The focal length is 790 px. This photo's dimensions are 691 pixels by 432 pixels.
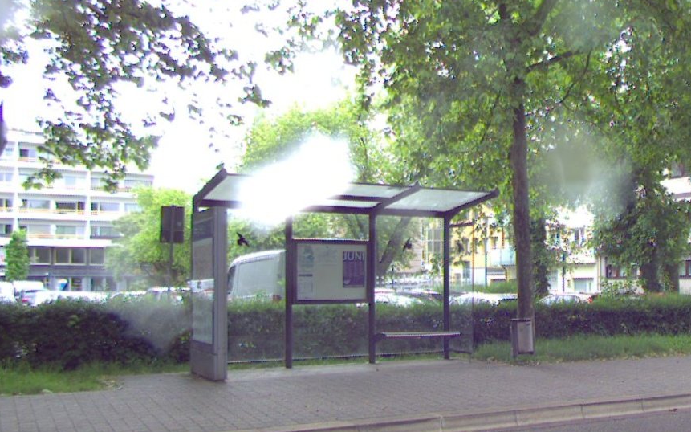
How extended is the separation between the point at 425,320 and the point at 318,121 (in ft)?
82.4

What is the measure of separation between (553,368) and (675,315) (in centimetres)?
889

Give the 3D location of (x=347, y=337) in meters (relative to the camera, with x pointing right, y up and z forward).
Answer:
(0.08, -2.31, 15.56)

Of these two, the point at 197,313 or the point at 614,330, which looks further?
the point at 614,330

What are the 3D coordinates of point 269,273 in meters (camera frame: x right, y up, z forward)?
(-1.56, -1.17, 16.87)

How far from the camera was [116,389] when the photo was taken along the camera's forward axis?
993 centimetres

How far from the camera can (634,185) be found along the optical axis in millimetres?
26353

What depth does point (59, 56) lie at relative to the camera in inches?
637

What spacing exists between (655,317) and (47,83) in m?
14.3

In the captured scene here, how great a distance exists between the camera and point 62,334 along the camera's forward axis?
13.3m

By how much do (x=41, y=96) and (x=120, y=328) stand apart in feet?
17.0

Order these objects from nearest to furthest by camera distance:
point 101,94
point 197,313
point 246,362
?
point 246,362, point 197,313, point 101,94

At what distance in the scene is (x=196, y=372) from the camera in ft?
37.0

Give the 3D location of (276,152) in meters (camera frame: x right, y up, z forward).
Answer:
(-3.44, 3.13, 42.00)

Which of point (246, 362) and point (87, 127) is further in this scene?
point (87, 127)

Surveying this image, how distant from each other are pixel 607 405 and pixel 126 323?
26.4ft

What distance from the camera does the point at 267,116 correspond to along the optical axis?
47300mm

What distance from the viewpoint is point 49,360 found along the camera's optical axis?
13179mm

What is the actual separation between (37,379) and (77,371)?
3.72 ft

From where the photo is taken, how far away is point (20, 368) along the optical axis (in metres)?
11.8

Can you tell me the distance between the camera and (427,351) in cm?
1446

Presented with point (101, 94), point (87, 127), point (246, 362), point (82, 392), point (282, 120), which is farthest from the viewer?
point (282, 120)

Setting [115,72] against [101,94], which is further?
[101,94]
